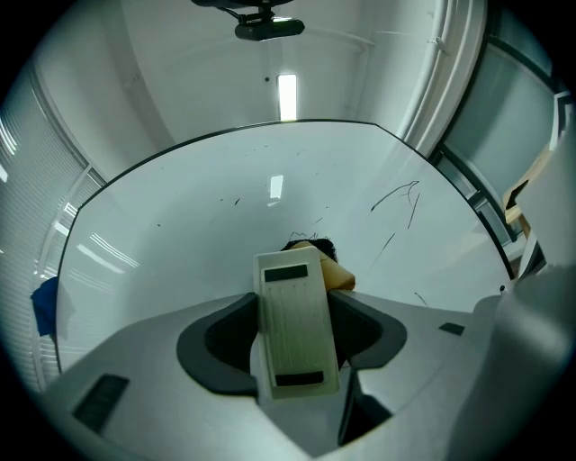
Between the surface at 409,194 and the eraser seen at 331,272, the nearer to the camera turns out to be the eraser seen at 331,272.
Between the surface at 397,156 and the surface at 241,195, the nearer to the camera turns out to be the surface at 241,195.
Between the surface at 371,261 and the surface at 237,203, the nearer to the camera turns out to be the surface at 371,261.
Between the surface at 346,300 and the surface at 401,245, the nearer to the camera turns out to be the surface at 346,300.
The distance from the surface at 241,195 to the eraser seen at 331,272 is 6 inches.
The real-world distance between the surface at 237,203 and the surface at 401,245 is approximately 9 inches.
